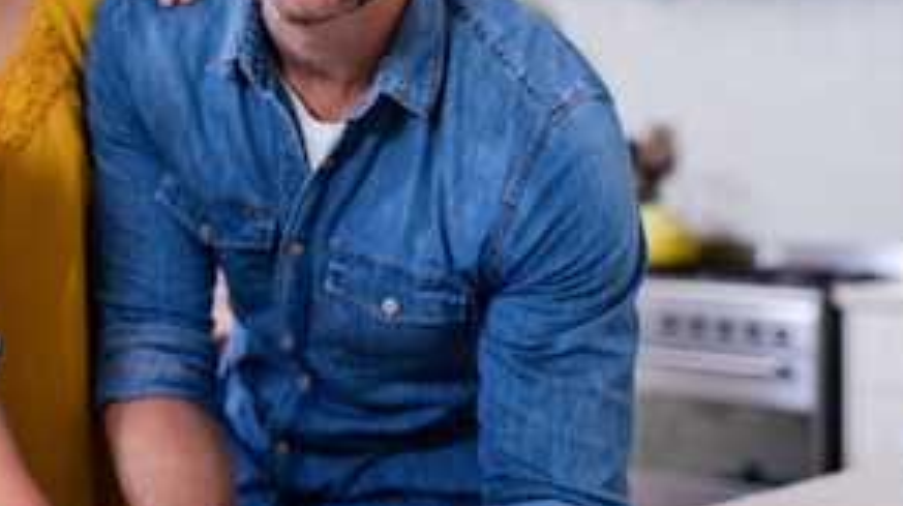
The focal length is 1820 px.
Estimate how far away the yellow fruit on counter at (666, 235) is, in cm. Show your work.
Edges: (658, 202), (658, 268)
Actual size ≈ 19.0 cm
Size in the image = 268 - 202 = 66 px
Distance from the camera = focal length × actual size / size in the image = 1820 × 19.0 / 66 = 523.9 cm
